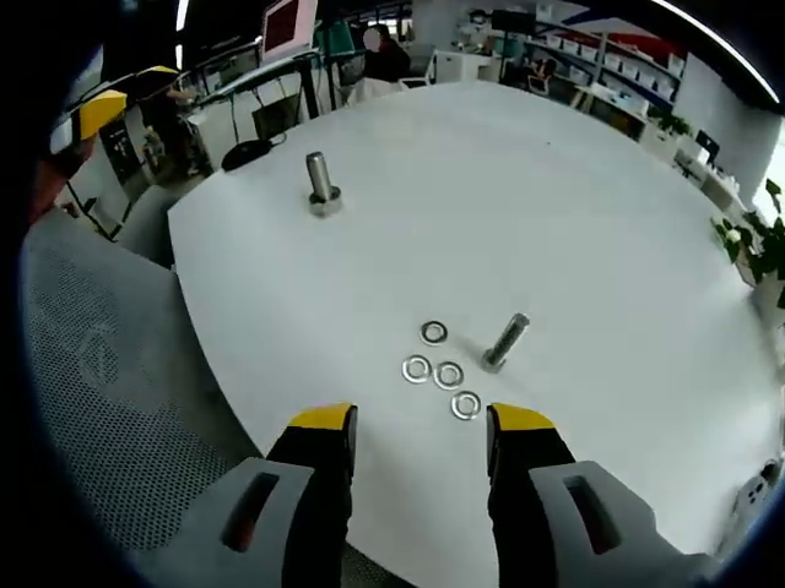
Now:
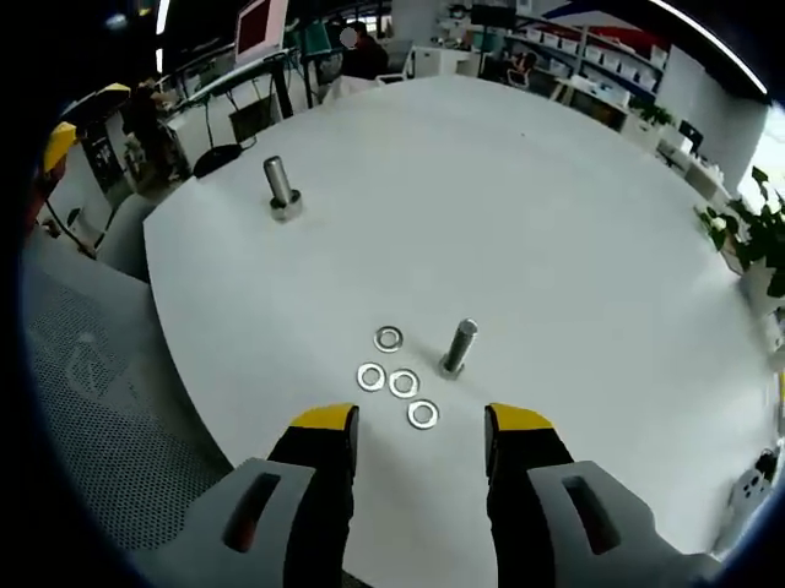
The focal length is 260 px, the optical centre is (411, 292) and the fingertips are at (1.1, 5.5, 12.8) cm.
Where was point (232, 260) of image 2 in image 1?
[269, 252]
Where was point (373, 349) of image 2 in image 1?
[418, 343]
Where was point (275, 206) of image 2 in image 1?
[314, 201]
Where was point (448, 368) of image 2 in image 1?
[491, 361]
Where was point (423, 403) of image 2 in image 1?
[466, 396]
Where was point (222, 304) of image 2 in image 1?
[258, 295]
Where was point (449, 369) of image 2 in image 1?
[492, 363]
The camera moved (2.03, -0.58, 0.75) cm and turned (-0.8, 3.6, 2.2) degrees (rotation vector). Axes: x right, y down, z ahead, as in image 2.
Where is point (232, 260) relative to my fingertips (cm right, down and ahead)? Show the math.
Same point in image 1: (269, 252)
Lens distortion: too large to triangulate
Estimated depth ≈ 21.4 cm
Right of the camera ≈ -17.9 cm
Down from the camera ≈ -3.3 cm
From the fingertips = (right, down, depth) − fingertips = (-17.9, -3.3, 21.4) − (1.1, 5.5, 12.8) = (-19.0, -8.8, 8.6) cm
Would the fingertips close on that exact spot? no
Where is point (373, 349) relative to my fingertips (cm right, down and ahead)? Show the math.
Same point in image 1: (418, 343)
Lens distortion: small
With the camera's turn undone = (418, 343) rotated by (0.8, -3.6, -2.2) degrees = (404, 339)
Disparity in x = 404 − 373 = 31 px
Pixels from centre = 404 − 411 = -7 px
Depth = (focal length × move right − pixels from centre × move ahead) ÷ disparity = (260 × 2.03 − (-7) × 0.75) ÷ 31 = (527.8 − (-5.25)) ÷ 31 = 533.05 ÷ 31 = 17.2 cm
Right of the camera = (x − centre x) × depth ÷ focal length = (373 − 411) × 17.2 ÷ 260 = -2.5 cm
Down from the camera = (y − centre y) × depth ÷ focal length = (349 − 292) × 17.2 ÷ 260 = 3.8 cm
From the fingertips = (right, down, depth) − fingertips = (-2.5, 3.8, 17.2) − (1.1, 5.5, 12.8) = (-3.6, -1.7, 4.4) cm
Would the fingertips close on that exact spot? no
